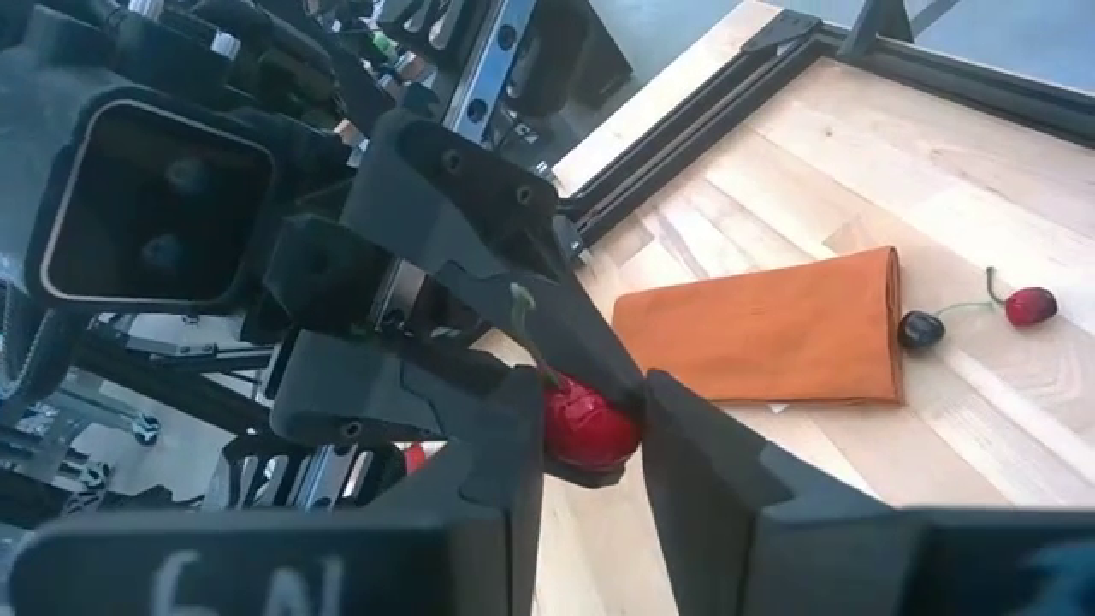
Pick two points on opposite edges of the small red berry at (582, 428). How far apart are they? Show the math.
Real span ≈ 1.4 cm
Edges: (560, 459), (604, 399)
Apparent span = sqrt((604 - 560)^2 + (459 - 399)^2) = 74 px
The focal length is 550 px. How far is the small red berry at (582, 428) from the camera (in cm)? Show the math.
Distance = focal length * real span / apparent span = 550 * 1.4 / 74 = 10.4 cm
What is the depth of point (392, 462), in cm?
18.1
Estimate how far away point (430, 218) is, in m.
0.122
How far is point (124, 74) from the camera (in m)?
0.128
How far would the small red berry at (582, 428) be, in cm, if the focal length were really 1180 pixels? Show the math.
Distance = focal length * real span / apparent span = 1180 * 1.4 / 74 = 22.3 cm
